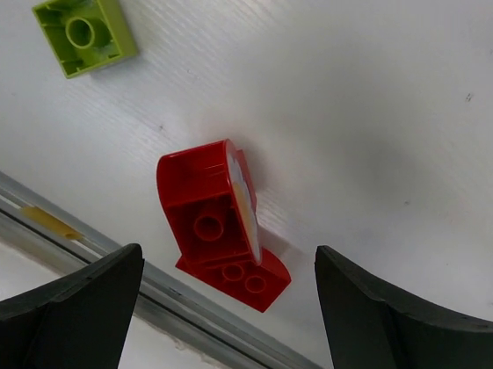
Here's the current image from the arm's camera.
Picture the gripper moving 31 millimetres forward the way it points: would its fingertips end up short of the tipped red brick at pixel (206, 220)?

no

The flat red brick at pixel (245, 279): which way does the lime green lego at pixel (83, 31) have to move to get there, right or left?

right

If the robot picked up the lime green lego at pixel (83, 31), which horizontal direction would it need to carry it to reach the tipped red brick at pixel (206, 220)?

right

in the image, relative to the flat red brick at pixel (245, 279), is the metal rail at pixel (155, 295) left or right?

left

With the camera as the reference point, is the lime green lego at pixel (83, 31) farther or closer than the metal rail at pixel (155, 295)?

closer

